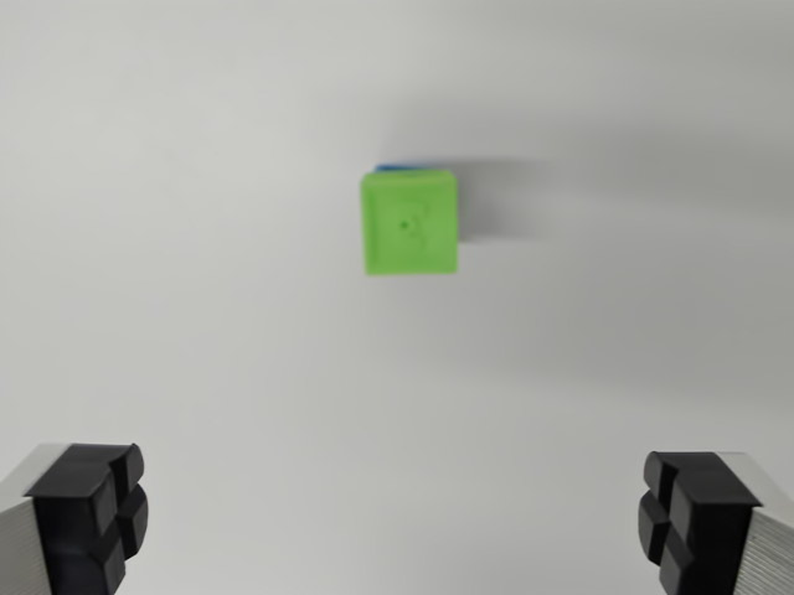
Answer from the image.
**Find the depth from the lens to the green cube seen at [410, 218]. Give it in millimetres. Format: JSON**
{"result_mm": 357}

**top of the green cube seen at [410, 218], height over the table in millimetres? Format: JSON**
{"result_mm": 105}

